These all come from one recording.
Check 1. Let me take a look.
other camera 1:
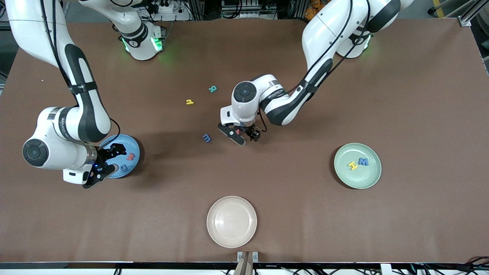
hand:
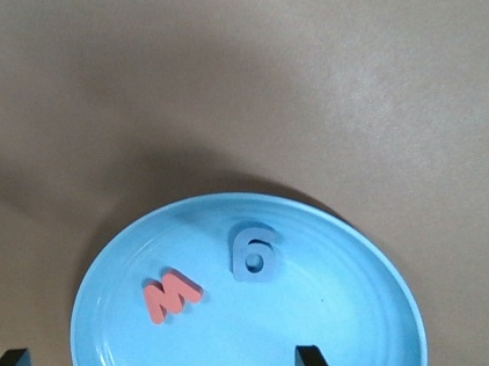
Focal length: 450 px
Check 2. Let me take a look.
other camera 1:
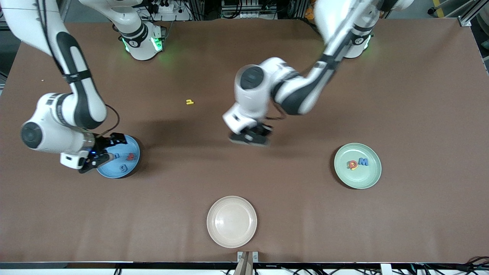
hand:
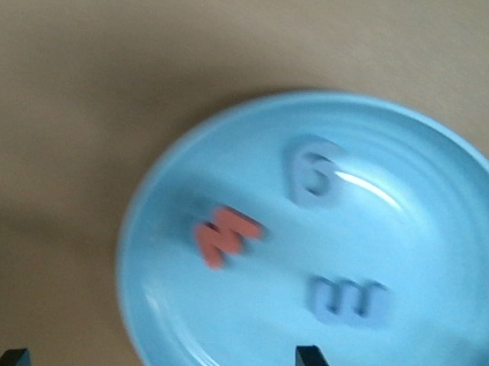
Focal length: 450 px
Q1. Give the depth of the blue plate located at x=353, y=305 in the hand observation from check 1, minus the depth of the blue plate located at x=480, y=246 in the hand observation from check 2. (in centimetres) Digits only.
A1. 3.8

